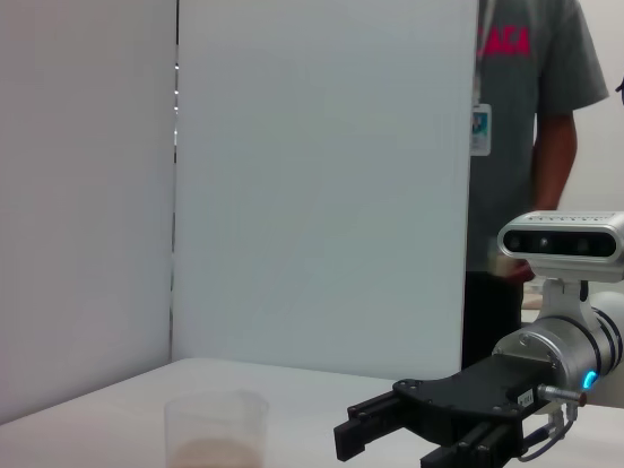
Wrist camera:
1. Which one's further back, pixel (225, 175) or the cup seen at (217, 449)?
Pixel (225, 175)
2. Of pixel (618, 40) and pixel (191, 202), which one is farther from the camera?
Pixel (618, 40)
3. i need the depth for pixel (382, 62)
83.3 centimetres
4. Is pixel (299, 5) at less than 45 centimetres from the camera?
No
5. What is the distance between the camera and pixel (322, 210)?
86.4 centimetres
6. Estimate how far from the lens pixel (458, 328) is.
82.1 centimetres
